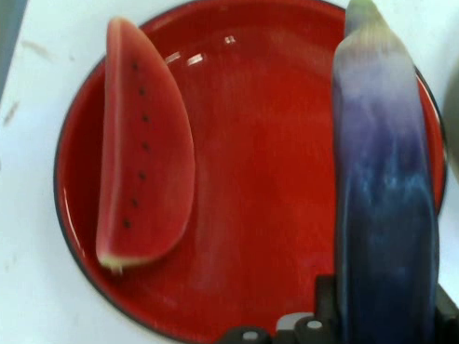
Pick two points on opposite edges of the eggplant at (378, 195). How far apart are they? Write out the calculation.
Actual size ≈ 2.5 cm
Edge pixels: (337, 196), (432, 194)
Apparent size = √((432 − 337)² + (196 − 194)²) = 95 px
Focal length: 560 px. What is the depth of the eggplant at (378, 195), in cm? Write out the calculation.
Depth = focal length × actual size / apparent size = 560 × 2.5 / 95 = 14.7 cm
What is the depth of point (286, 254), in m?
0.366
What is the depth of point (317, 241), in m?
0.368
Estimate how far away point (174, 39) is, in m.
0.396
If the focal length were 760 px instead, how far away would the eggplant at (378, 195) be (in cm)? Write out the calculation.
Depth = focal length × actual size / apparent size = 760 × 2.5 / 95 = 20.0 cm
